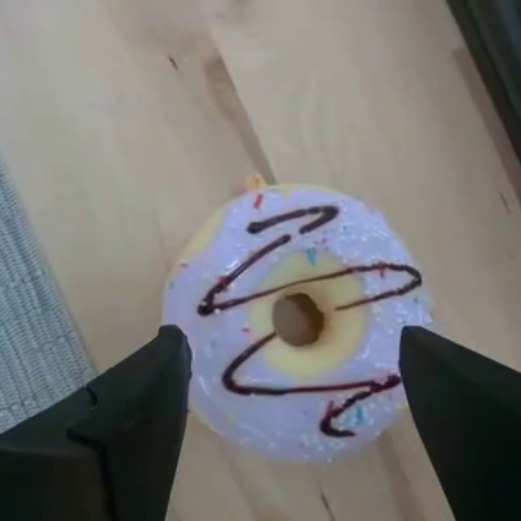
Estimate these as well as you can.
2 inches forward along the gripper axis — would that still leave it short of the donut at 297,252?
nope
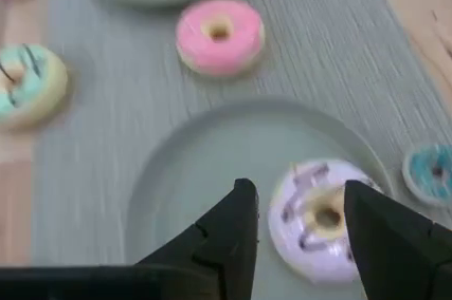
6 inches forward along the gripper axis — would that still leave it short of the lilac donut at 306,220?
nope
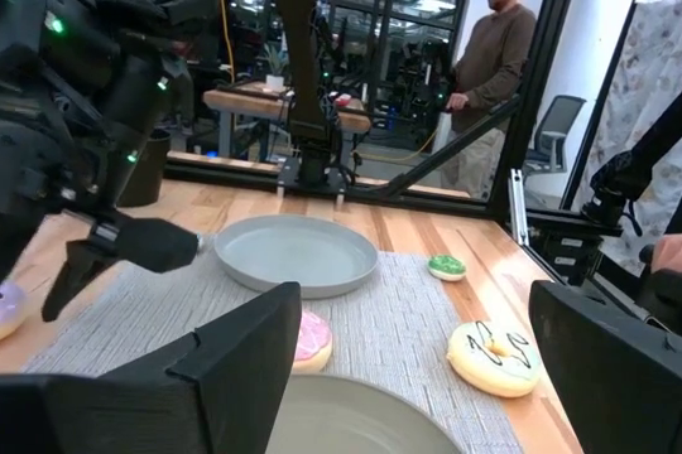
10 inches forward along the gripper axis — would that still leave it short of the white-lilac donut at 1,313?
nope
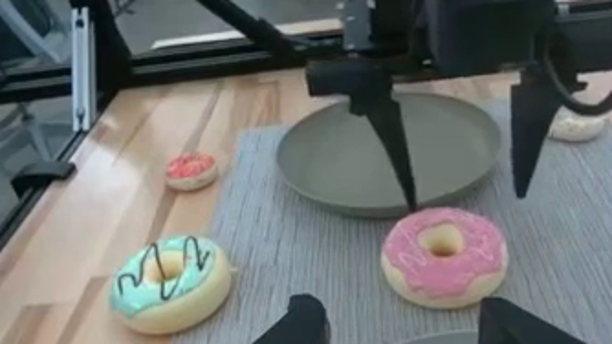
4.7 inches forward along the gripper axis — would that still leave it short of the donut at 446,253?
yep
